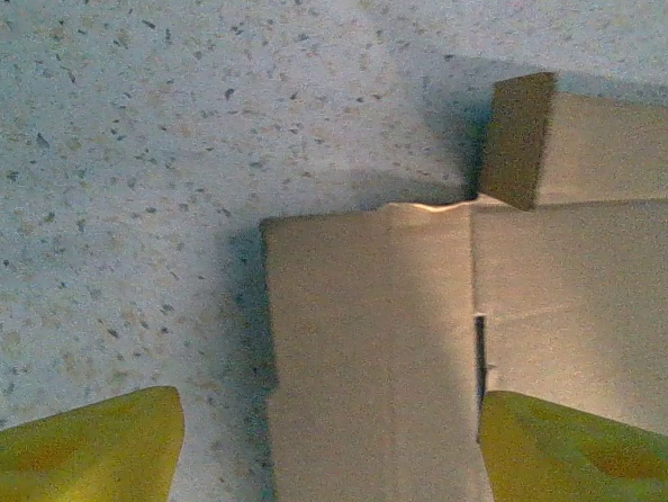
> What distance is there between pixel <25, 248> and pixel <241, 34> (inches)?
3.8
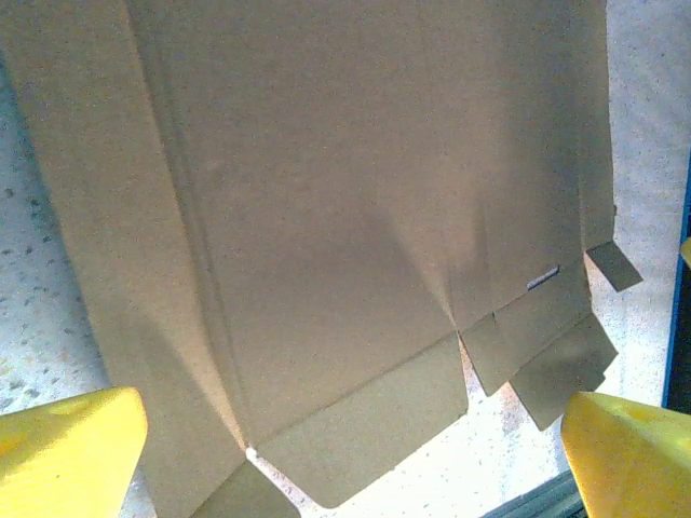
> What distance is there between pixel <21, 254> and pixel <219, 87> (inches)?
4.0
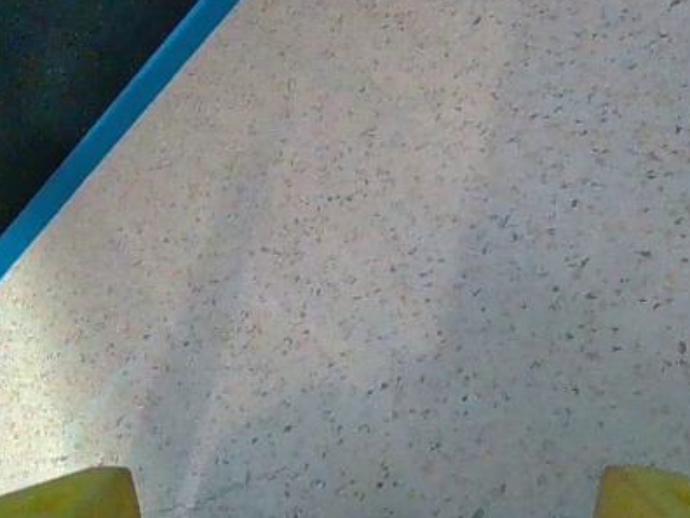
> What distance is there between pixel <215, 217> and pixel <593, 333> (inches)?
9.2
